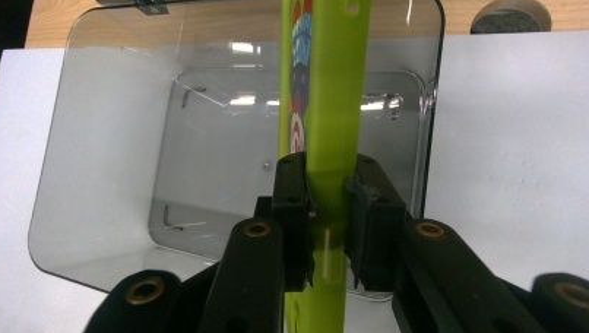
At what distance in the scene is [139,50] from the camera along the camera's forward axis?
25.9cm

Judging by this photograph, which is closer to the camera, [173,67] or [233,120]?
[233,120]

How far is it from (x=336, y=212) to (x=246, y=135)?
0.190 metres

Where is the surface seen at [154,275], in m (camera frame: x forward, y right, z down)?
(0.063, -0.028, 0.021)

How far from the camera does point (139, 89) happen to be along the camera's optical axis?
10.46 inches

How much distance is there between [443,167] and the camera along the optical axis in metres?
0.214

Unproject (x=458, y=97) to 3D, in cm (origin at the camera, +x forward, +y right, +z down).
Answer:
(21.5, 11.1, -4.7)

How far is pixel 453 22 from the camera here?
9.35 inches

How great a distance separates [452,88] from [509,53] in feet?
0.133

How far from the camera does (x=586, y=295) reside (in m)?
0.056

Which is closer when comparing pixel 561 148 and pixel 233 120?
pixel 561 148

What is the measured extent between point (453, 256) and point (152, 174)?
0.283 meters

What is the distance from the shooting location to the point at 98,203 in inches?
9.41

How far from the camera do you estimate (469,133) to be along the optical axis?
0.692 ft

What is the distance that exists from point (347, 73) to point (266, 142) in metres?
0.183

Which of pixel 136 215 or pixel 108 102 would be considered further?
pixel 136 215

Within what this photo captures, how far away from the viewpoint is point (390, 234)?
0.076m

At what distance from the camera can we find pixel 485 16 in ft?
0.762

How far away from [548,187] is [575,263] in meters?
0.045

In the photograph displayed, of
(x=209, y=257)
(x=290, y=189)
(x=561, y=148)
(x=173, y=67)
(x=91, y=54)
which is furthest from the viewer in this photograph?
(x=173, y=67)

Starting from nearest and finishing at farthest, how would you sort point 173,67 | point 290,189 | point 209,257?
1. point 290,189
2. point 209,257
3. point 173,67

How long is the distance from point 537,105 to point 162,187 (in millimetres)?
294

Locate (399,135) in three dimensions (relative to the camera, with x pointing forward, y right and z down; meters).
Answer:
(0.225, 0.075, -0.022)
